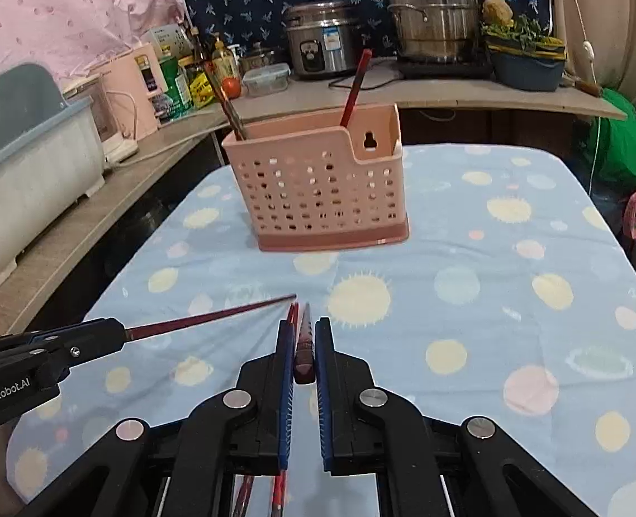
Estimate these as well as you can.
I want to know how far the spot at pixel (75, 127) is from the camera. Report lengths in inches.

18.3 in.

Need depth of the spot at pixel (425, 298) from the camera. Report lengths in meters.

0.319 m.

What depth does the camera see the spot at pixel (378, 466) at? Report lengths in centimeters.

6.6 cm.

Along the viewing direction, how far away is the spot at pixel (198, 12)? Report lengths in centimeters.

112.9 cm.

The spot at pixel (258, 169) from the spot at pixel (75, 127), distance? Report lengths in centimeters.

40.1 cm.

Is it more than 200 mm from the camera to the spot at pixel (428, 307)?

Yes.

